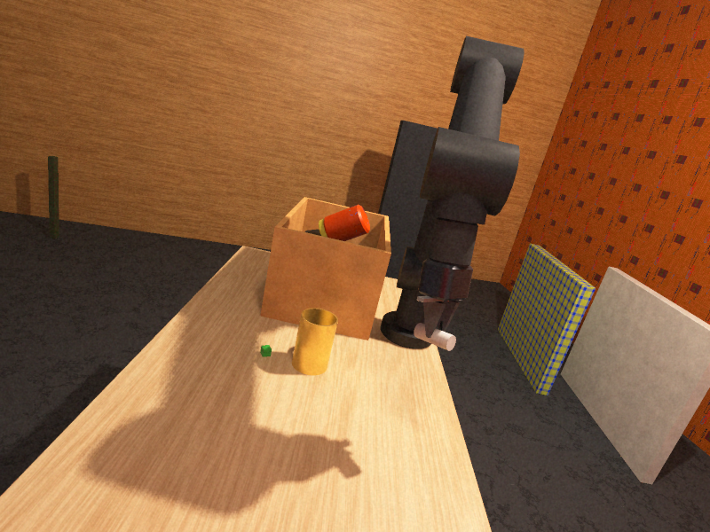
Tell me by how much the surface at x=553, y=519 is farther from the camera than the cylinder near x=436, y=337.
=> 98.0 centimeters farther.
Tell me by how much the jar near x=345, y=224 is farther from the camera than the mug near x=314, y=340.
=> 29.4 centimeters farther.
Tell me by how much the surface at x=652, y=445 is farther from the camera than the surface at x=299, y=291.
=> 91.0 centimeters farther.
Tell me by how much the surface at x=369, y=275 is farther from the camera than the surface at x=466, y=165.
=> 39.2 centimeters farther.
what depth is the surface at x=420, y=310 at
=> Roughly 101.0 centimeters from the viewpoint.
